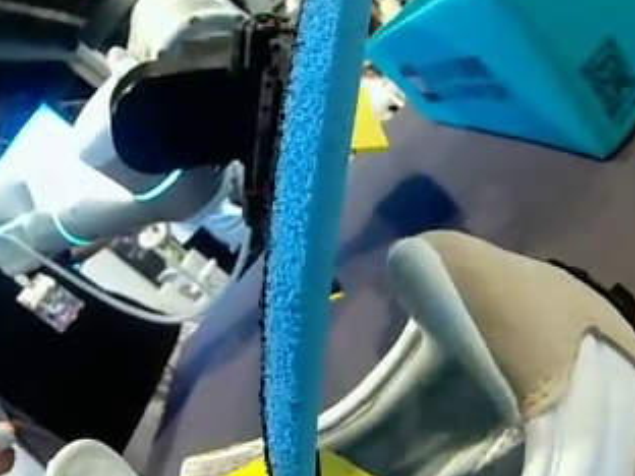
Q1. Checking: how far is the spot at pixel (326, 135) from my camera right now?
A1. 2.5 in or so.

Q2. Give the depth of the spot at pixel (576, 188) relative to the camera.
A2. Maybe 9.6 in.

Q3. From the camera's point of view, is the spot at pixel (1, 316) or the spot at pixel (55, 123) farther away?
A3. Looks like the spot at pixel (55, 123).

